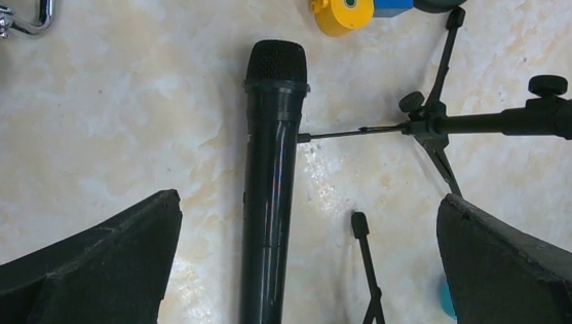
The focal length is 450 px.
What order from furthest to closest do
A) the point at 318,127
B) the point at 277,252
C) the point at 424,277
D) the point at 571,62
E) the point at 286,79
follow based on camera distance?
1. the point at 571,62
2. the point at 424,277
3. the point at 318,127
4. the point at 277,252
5. the point at 286,79

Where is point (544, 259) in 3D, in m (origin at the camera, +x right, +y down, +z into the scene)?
(0.052, 0.020, 0.087)

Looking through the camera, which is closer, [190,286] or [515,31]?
[190,286]

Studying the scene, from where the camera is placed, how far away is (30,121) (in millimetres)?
302

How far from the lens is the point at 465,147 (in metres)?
0.429

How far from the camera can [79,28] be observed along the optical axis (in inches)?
12.14

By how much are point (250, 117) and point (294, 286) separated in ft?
0.485

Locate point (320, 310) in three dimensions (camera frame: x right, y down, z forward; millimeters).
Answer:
(30, 127, 383)

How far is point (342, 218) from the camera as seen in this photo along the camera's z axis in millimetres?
386

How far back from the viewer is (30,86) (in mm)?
301

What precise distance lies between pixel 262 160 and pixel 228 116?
5.1 centimetres

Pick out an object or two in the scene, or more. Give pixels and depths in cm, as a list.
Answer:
- tripod clip stand [519,117]: 27.9 cm

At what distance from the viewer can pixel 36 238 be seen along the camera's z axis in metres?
0.307

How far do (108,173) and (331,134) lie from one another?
0.172 meters

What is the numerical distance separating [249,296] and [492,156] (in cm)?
28.1

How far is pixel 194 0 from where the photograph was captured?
334 mm

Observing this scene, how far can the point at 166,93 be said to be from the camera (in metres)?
0.331

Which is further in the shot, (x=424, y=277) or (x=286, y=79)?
(x=424, y=277)
